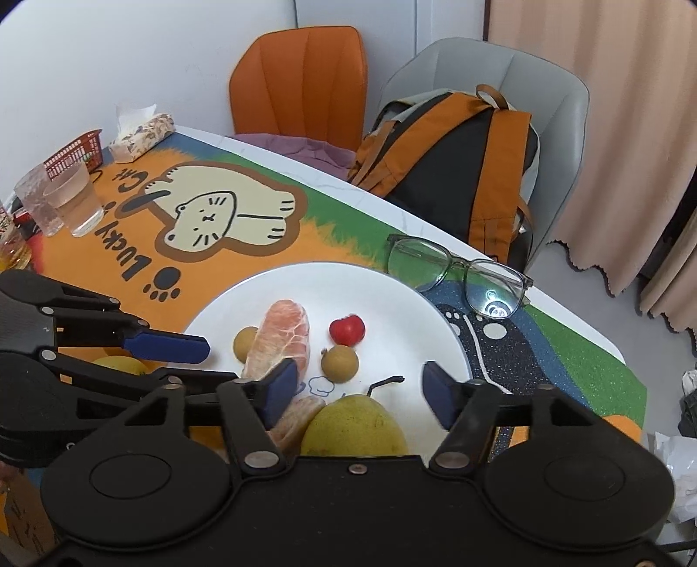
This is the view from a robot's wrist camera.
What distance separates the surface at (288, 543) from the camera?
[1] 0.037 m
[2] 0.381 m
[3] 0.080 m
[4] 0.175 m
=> 1
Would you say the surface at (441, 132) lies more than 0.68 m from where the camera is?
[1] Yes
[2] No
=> 2
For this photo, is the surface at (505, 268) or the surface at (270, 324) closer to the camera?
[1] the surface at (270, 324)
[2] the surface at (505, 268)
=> 1
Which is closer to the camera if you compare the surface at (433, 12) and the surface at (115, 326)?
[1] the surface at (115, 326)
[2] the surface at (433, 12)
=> 1
